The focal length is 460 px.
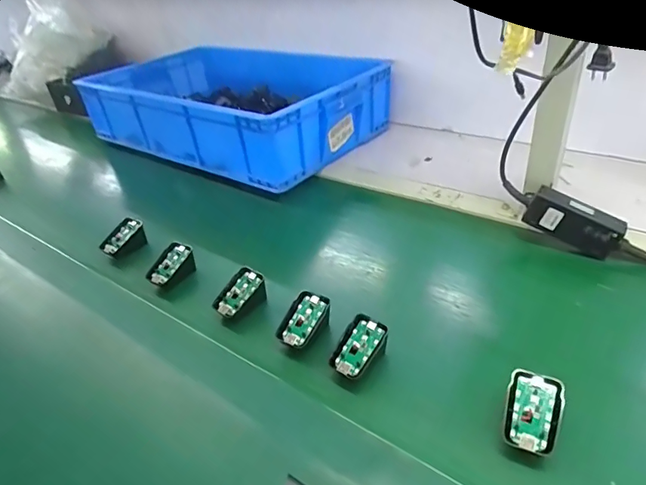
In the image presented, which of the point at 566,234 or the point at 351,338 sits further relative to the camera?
the point at 566,234

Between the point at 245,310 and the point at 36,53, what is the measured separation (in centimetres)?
145.6

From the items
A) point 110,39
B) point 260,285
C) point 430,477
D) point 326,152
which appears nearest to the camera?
point 430,477

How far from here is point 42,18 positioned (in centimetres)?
141.7

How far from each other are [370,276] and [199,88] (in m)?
0.966

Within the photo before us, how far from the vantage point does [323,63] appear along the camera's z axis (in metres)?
1.154

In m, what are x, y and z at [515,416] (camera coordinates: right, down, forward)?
(0.172, 0.156, 0.409)

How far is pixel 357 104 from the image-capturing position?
2.964ft

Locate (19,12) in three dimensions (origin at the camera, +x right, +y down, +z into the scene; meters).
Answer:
(-1.448, -1.098, 2.180)

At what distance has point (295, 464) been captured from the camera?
823 mm

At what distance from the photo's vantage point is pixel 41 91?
5.207 ft

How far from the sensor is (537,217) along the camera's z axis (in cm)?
61.1

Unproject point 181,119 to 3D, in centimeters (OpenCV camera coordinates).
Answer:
(-26.8, -23.3, 86.8)

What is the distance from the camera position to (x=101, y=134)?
1081mm

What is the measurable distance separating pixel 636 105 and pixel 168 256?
3.090 ft

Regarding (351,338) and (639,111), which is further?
(639,111)

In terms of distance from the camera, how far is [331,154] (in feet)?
2.934

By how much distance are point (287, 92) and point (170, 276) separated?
2.327 ft

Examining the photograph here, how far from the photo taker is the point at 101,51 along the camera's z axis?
5.113 feet

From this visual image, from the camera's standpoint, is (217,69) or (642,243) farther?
(217,69)

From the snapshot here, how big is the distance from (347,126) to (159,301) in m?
0.506

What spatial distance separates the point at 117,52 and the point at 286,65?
886 mm

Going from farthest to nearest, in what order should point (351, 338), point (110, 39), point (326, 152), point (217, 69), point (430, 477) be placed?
point (110, 39) → point (217, 69) → point (326, 152) → point (351, 338) → point (430, 477)
